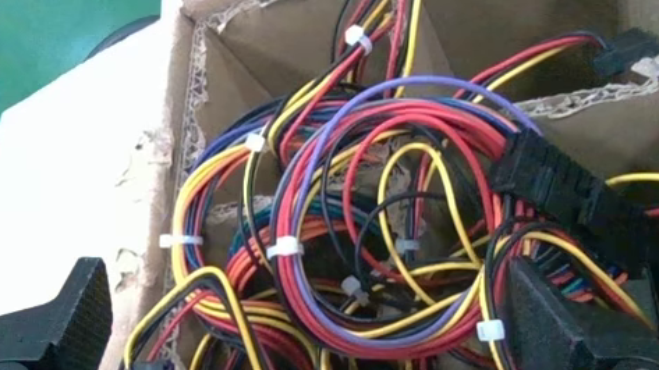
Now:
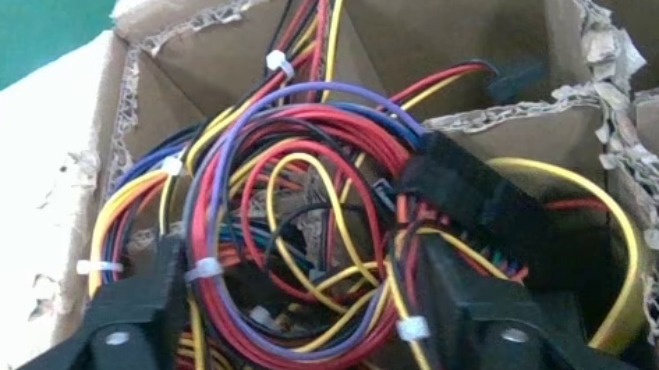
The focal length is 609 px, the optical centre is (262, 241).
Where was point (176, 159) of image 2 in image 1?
[257, 135]
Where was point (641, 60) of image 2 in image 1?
out of view
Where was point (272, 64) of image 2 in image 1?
[351, 39]
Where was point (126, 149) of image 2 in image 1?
[198, 126]
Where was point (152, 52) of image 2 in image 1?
[218, 29]
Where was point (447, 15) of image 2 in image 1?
out of view
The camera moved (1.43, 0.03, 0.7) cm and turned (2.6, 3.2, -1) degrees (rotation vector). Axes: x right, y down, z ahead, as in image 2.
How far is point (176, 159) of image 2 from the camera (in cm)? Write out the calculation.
Match in image 1: (257, 135)
Lens distortion: small
Without the rotation = (257, 135) rotated by (-2.6, -3.2, 1) degrees = (225, 163)
Parallax in x = 225 − 176 = 49 px
Pixels from centre = 225 − 262 = -37 px
Depth = (focal length × move right − pixels from centre × move ahead) ÷ parallax = (609 × 1.43 − (-37) × 0.7) ÷ 49 = (870.87 − (-25.9)) ÷ 49 = 896.77 ÷ 49 = 18.3 cm
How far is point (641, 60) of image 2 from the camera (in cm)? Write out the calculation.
Match in image 1: out of view, so can't triangulate
Estimated depth ≈ 16.0 cm
